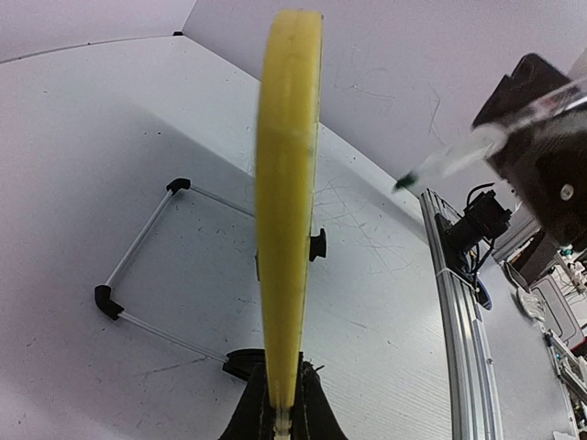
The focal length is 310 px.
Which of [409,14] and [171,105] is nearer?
[171,105]

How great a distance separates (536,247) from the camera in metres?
0.832

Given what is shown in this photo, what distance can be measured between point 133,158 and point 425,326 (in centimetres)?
40.9

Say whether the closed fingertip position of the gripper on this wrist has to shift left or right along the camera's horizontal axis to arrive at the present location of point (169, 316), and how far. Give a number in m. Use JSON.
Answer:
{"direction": "left", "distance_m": 0.085}

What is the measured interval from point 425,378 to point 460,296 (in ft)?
0.703

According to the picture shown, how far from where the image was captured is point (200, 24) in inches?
27.36

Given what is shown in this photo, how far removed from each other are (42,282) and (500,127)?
0.858 feet

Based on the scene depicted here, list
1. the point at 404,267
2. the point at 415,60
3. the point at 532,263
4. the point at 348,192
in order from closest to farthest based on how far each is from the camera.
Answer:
the point at 404,267 → the point at 348,192 → the point at 415,60 → the point at 532,263

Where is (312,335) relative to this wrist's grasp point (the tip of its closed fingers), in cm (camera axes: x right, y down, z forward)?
(2.4, 5.8, 17.4)

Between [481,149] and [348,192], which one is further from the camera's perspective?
[348,192]

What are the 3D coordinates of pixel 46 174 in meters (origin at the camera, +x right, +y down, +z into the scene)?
(-0.212, -0.035, 0.219)

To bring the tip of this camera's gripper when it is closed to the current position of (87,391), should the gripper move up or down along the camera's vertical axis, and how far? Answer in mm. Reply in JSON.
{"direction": "down", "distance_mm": 54}

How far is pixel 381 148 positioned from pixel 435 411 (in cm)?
57.6

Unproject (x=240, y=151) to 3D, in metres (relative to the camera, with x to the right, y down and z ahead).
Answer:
(-0.062, -0.086, 0.420)

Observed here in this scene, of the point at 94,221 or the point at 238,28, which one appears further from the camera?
the point at 238,28

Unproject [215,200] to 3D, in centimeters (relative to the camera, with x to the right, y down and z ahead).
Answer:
(-7.3, -1.5, 32.4)

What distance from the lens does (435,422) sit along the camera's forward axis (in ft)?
0.850

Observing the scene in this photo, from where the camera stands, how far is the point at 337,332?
287 mm

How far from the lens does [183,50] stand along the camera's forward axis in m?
0.596

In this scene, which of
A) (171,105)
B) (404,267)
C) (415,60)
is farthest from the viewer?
(415,60)

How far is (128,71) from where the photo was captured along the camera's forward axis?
16.20 inches

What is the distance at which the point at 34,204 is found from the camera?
0.196 m

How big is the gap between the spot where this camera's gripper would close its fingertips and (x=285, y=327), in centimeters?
5.2

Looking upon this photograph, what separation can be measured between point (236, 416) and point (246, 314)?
18.9 centimetres

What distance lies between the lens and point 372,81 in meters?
0.642

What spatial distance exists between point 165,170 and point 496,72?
2.298 ft

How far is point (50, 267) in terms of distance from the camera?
17.6 centimetres
